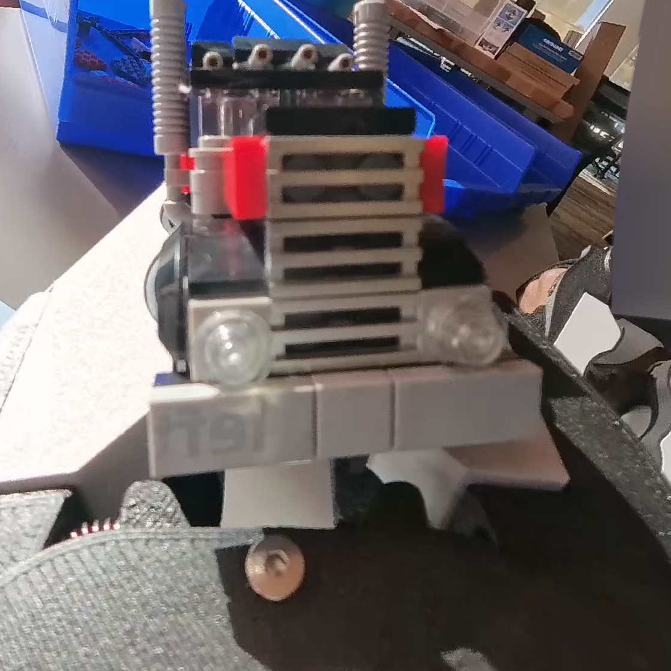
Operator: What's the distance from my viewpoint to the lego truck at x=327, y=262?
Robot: Approximately 2.3in
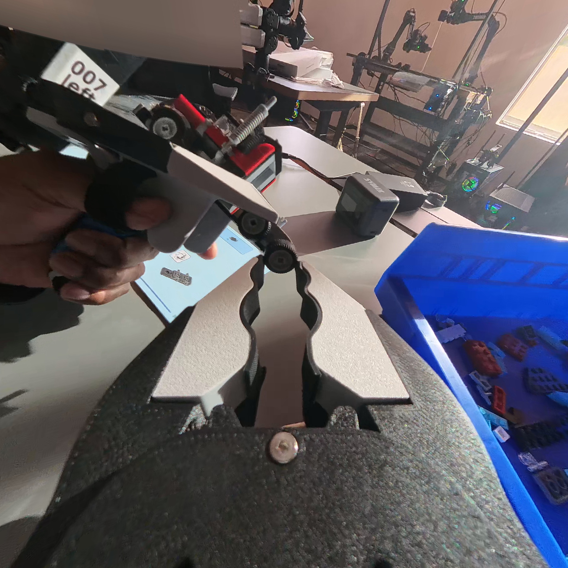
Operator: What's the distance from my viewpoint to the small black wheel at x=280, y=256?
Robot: Approximately 5.4in
